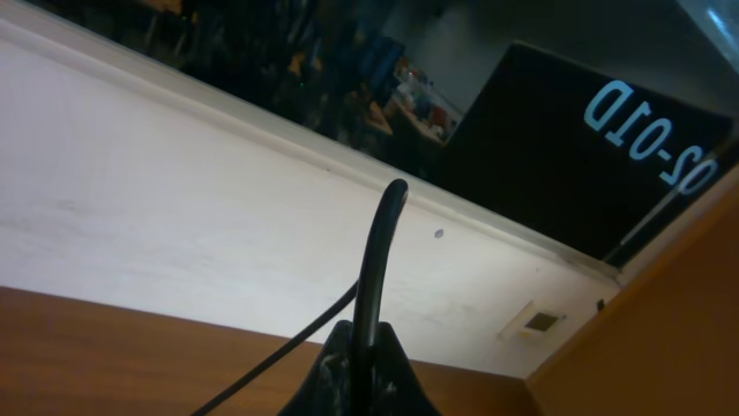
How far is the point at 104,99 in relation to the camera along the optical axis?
0.439m

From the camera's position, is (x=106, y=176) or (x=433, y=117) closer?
(x=106, y=176)

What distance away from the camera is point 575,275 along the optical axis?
838 millimetres

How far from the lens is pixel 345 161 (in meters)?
0.573

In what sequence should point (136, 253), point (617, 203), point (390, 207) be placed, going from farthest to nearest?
point (617, 203) → point (136, 253) → point (390, 207)

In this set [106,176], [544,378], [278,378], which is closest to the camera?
[106,176]

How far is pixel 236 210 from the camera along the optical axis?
0.559 metres

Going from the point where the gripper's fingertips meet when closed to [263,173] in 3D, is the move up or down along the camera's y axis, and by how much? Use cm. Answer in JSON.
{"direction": "up", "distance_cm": 8.4}

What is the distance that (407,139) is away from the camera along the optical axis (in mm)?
637

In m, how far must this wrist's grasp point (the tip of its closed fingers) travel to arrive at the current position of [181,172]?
0.494

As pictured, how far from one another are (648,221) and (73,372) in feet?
3.755

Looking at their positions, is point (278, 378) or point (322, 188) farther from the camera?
point (278, 378)

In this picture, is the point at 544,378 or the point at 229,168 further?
the point at 544,378

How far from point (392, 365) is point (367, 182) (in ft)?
1.712

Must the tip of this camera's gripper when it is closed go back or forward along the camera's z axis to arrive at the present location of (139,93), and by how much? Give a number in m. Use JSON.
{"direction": "forward", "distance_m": 0.349}

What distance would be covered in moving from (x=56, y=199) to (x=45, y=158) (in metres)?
0.058

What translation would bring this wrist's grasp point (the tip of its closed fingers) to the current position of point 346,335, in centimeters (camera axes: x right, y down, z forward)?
(-0.4, -0.6, -1.3)

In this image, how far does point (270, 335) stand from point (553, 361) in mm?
759

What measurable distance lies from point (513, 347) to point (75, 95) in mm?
991

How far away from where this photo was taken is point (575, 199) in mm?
791

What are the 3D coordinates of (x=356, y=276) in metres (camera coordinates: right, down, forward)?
(-0.026, 0.124, 0.686)

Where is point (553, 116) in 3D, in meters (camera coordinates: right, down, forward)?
(0.329, -0.166, 0.670)

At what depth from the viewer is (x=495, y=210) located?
2.497 feet

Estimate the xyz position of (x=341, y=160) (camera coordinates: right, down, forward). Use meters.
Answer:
(-0.045, -0.074, 0.570)

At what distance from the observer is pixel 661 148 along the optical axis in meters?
0.763

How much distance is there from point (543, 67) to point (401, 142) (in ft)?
0.867

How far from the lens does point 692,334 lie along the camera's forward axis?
77.7 cm
